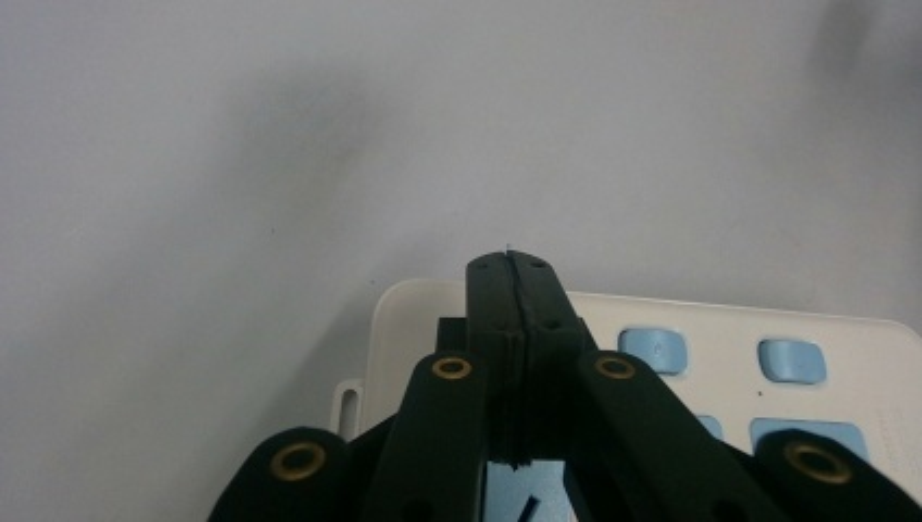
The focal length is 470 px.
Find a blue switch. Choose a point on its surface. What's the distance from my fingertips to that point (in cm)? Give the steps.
Where the fingertips would meet: at (501, 292), depth ≈ 11.4 cm
Blue switch: at (792, 362), depth ≈ 13.2 cm
Ahead = object depth - fingertip depth = 13.2 - 11.4 = 1.8 cm
Right of the fingertips ≈ 8.4 cm
Down from the fingertips ≈ 2.1 cm
Total distance = sqrt(ahead^2 + right^2 + down^2) = sqrt(1.8^2 + 8.4^2 + 2.1^2) = 8.8 cm
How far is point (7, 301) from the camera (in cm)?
13.5
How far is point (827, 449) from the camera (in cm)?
5.5
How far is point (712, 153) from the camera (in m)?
0.196
